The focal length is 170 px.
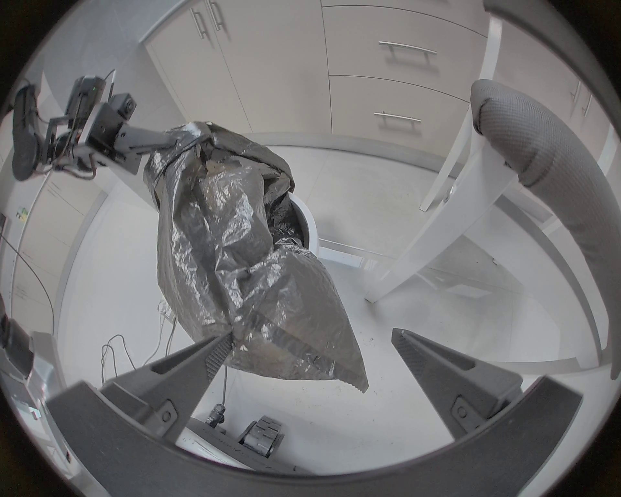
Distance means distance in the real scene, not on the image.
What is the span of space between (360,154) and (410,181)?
0.247 meters

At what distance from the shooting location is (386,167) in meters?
0.616

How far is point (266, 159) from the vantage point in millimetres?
223

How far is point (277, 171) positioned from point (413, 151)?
0.556 m

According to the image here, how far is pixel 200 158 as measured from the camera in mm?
138

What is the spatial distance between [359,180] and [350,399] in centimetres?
69.2

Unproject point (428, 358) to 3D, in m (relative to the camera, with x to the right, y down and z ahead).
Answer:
(0.053, 0.049, 0.056)

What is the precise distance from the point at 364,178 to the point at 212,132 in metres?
0.568

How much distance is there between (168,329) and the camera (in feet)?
1.345

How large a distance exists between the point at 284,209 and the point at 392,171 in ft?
1.844

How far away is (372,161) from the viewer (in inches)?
25.09

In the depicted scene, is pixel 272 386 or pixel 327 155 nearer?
pixel 272 386

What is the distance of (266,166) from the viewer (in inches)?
8.62

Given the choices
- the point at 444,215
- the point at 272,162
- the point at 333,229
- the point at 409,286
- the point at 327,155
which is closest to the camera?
the point at 444,215

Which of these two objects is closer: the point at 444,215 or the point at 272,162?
the point at 444,215

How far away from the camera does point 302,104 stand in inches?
19.13

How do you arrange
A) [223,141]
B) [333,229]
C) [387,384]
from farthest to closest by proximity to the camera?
[333,229]
[387,384]
[223,141]

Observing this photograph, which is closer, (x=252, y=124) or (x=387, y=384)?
(x=387, y=384)

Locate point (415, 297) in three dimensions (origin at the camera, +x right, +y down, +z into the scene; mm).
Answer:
(284, 133, 394)

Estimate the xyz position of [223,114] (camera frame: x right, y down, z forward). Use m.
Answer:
(-0.397, -0.611, 0.582)

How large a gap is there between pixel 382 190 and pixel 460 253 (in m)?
0.343

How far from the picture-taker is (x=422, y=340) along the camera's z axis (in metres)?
0.068

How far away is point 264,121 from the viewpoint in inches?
23.32
